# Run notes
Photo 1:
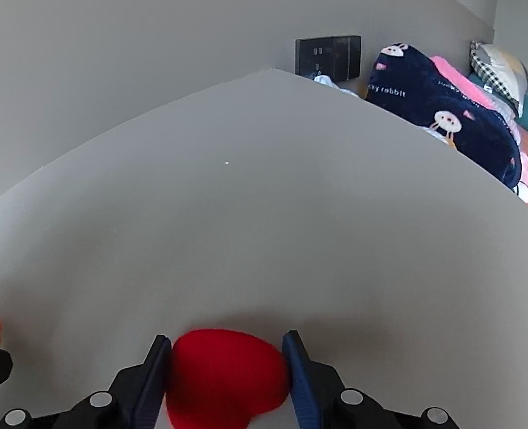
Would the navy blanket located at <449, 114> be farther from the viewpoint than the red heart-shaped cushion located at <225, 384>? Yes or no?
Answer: Yes.
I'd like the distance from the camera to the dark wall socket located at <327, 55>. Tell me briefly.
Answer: Somewhere near 43.1 cm.
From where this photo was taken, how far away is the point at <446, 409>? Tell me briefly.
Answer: I'd estimate 9.8 cm.
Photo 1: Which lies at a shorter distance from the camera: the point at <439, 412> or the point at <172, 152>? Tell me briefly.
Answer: The nearer one is the point at <439, 412>.
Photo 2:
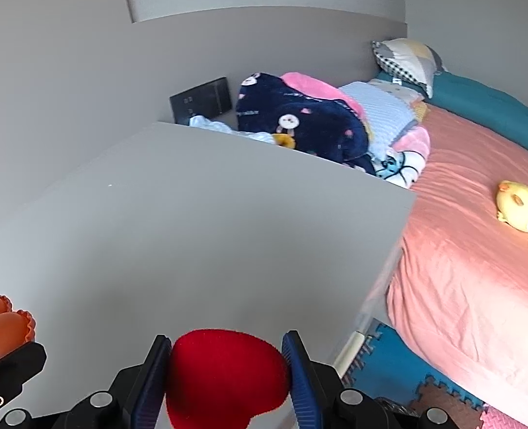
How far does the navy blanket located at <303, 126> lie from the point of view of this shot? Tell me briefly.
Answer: That's 57.3 cm.
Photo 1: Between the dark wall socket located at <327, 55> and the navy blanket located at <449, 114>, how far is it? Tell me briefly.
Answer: It comes to 20.8 cm.
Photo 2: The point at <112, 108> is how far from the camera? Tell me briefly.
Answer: Depth: 47.6 cm.
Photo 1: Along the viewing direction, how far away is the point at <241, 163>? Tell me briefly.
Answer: About 21.6 cm from the camera.
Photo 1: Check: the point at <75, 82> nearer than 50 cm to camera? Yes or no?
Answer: Yes.
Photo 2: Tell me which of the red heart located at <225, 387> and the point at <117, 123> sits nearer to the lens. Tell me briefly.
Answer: Should be the red heart located at <225, 387>.
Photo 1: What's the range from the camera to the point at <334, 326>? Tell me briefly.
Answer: About 12.9 cm.
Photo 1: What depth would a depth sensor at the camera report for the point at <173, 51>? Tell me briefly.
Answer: It's 27.3 cm away.
